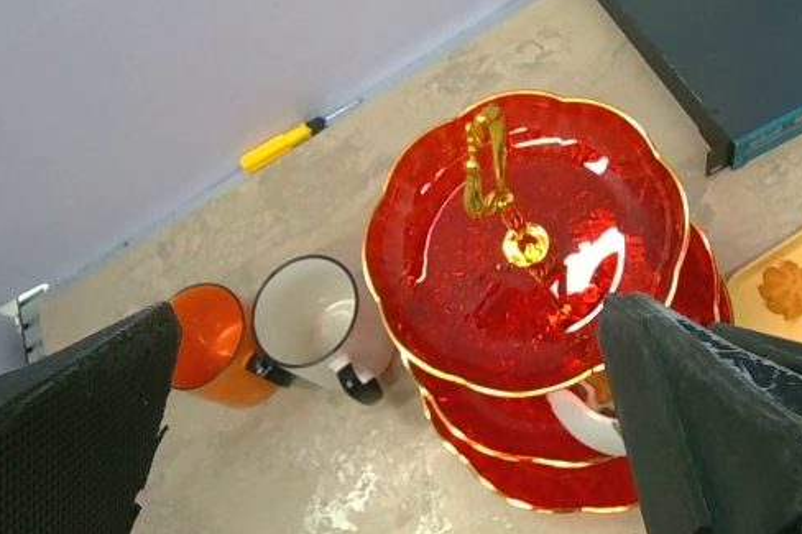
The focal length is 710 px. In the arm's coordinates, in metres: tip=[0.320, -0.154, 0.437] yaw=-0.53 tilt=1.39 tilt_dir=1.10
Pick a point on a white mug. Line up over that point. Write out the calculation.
White mug: pixel (337, 354)
Spot straight below the gripper: (595, 524)
Gap right in the image ≈ -0.163 m
Gap up in the image ≈ 0.108 m
Image right, in the arm's axes = (cos(yaw), sin(yaw)) = (cos(-0.53), sin(-0.53)) = (0.863, -0.506)
Image up, in the arm's axes = (-sin(yaw), cos(yaw)) = (0.506, 0.863)
Move = gap right × image right + gap up × image up = -0.163 × (0.863, -0.506) + 0.108 × (0.506, 0.863) = (-0.086, 0.176) m
New position = tip + move = (0.320, -0.154) + (-0.086, 0.176) = (0.234, 0.022) m
Length of the move = √((-0.086)² + 0.176²) = 0.196 m
Lined up before moving (within 0.02 m)? 0.196 ≥ 0.02, so no
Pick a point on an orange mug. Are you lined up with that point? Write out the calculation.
Orange mug: pixel (225, 372)
Spot straight below the gripper: (595, 524)
Gap right in the image ≈ -0.259 m
Gap up in the image ≈ 0.104 m
Image right, in the arm's axes = (cos(yaw), sin(yaw)) = (cos(-0.53), sin(-0.53)) = (0.863, -0.506)
Image up, in the arm's axes = (-sin(yaw), cos(yaw)) = (0.506, 0.863)
Move = gap right × image right + gap up × image up = -0.259 × (0.863, -0.506) + 0.104 × (0.506, 0.863) = (-0.171, 0.221) m
New position = tip + move = (0.320, -0.154) + (-0.171, 0.221) = (0.149, 0.067) m
Length of the move = √((-0.171)² + 0.221²) = 0.279 m
Lined up (within 0.02 m)? 0.279 ≥ 0.02, so no
